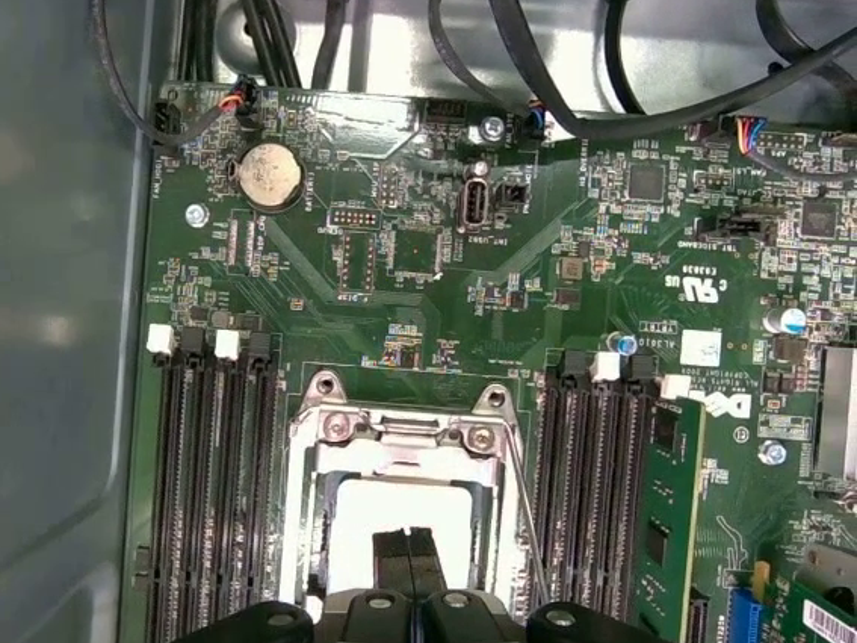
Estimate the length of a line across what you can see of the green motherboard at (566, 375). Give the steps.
True size ≈ 22.5 cm
Edge pixels: (140, 375), (823, 376)
Apparent size = √((823 - 140)² + (376 - 375)²) = 683 px
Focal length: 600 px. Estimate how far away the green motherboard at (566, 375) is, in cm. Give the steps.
Distance = focal length · true size / apparent size = 600 · 22.5 / 683 = 19.8 cm
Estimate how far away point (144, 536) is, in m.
0.196
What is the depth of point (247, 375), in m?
0.195
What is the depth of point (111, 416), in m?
0.186
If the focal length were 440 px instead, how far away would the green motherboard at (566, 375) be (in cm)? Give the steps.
Distance = focal length · true size / apparent size = 440 · 22.5 / 683 = 14.5 cm
